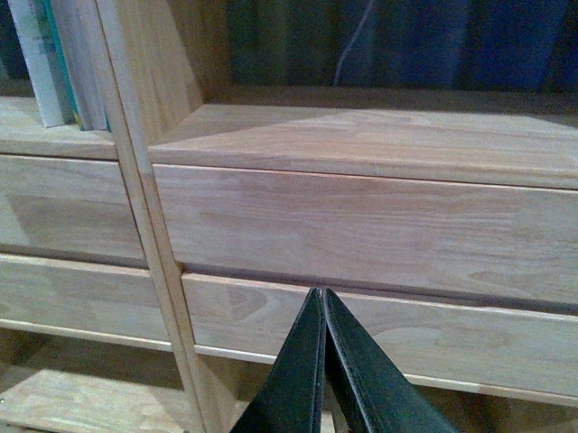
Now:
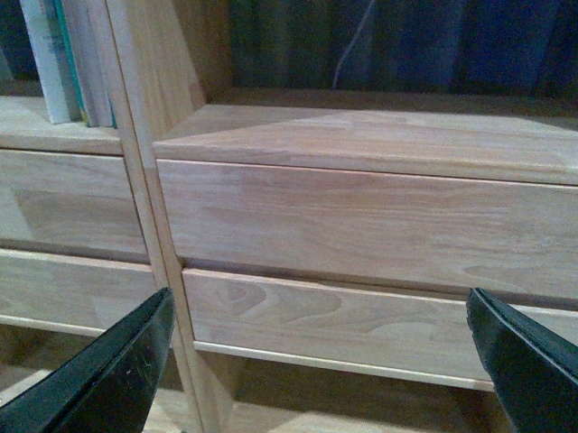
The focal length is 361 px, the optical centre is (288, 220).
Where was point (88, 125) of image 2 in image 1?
[81, 129]
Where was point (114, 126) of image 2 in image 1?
[108, 130]
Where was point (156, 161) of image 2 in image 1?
[152, 166]
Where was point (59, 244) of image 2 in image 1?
[55, 249]
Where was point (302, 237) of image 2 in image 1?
[303, 243]
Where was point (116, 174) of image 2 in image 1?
[112, 179]
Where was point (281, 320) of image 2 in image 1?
[282, 325]
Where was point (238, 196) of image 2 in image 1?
[238, 201]
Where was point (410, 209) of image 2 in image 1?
[415, 215]
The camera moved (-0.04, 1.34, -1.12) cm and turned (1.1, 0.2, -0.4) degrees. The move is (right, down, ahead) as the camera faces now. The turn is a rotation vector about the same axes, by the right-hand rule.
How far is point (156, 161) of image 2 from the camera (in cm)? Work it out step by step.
Same point in image 1: (152, 166)
Lens distortion: small
Corrected for the turn = (152, 166) rotated by (-1.1, -0.2, 0.4) degrees = (151, 172)
Parallax in y = 172 - 161 = 11 px
Pixels from centre = 172 - 220 = -48 px
Depth = (focal length * move down - pixels from centre * move ahead) / parallax = (361 * 1.34 - (-48) * (-1.12)) / 11 = (483.74 - 53.76) / 11 = 429.98 / 11 = 39.1 cm
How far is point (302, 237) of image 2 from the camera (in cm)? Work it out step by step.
Same point in image 1: (303, 243)
Lens distortion: small
Corrected for the turn = (303, 243) rotated by (-1.1, -0.2, 0.4) degrees = (302, 250)
Parallax in y = 250 - 237 = 13 px
Pixels from centre = 250 - 220 = 30 px
Depth = (focal length * move down - pixels from centre * move ahead) / parallax = (361 * 1.34 - 30 * (-1.12)) / 13 = (483.74 - (-33.6)) / 13 = 517.34 / 13 = 39.8 cm
